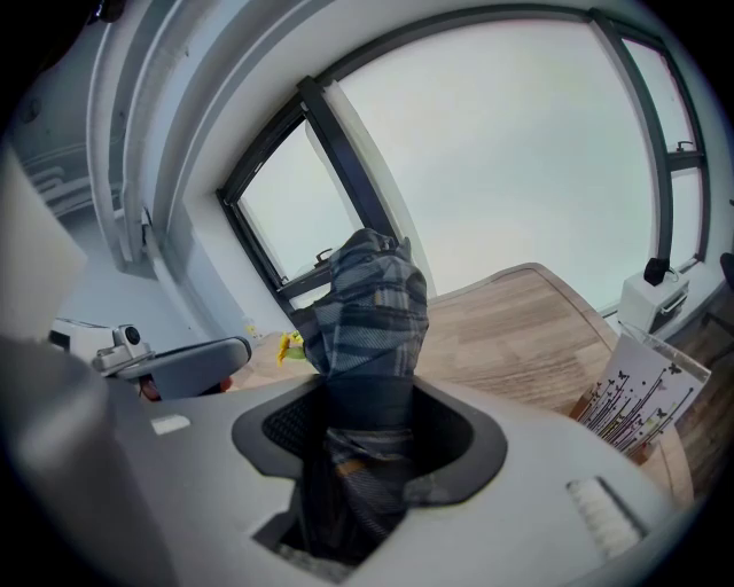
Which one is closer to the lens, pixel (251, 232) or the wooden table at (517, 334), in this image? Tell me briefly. The wooden table at (517, 334) is closest.
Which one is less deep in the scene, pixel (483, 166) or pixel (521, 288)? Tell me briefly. The closer one is pixel (521, 288).
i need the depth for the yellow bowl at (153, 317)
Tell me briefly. I don't see a yellow bowl.
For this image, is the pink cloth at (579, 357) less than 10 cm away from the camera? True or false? I'd need a view that shows the pink cloth, and this one doesn't.
